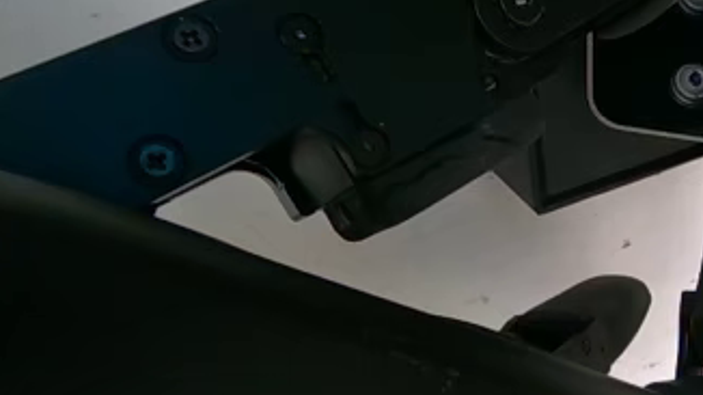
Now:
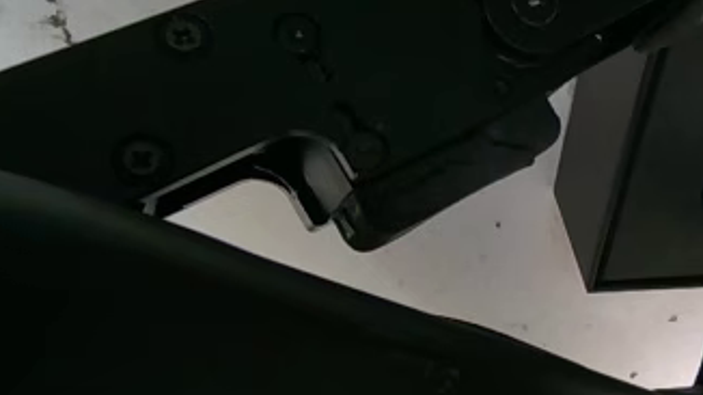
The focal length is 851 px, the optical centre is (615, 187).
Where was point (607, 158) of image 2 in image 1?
hidden
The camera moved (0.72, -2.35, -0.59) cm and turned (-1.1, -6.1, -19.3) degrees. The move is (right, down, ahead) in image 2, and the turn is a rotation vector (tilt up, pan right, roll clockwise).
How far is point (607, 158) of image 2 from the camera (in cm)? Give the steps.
Match in image 1: hidden, so can't triangulate
Depth by eye ≈ 17.9 cm
